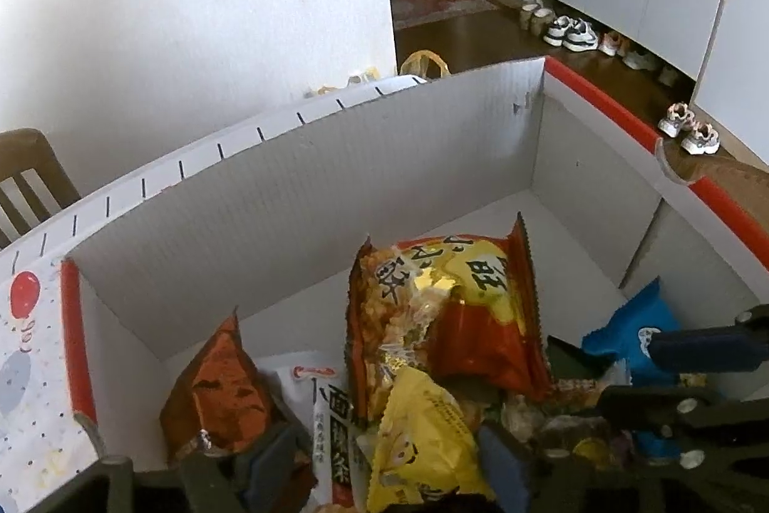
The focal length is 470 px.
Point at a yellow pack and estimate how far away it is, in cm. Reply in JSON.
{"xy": [425, 443], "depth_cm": 16.4}
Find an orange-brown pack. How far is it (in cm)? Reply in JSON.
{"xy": [218, 393], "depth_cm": 18.9}
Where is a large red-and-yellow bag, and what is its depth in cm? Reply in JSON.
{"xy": [450, 312], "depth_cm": 19.7}
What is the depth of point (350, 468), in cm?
18.4
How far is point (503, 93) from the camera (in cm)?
23.2
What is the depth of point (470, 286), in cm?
19.4
